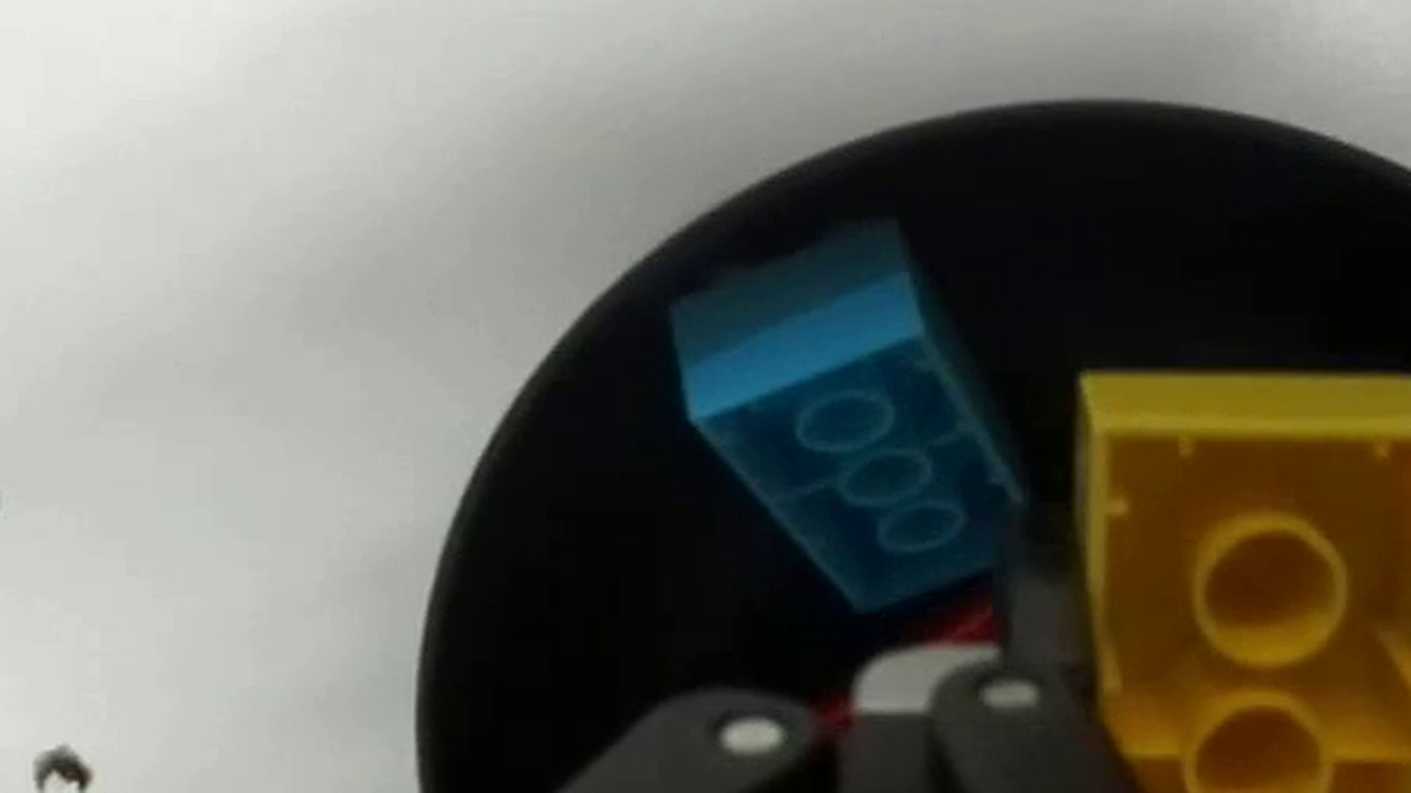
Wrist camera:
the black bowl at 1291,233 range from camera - 21.4 centimeters
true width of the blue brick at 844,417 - 3.3 centimeters
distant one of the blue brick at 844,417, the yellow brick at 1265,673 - the blue brick
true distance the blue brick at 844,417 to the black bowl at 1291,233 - 6.2 centimeters
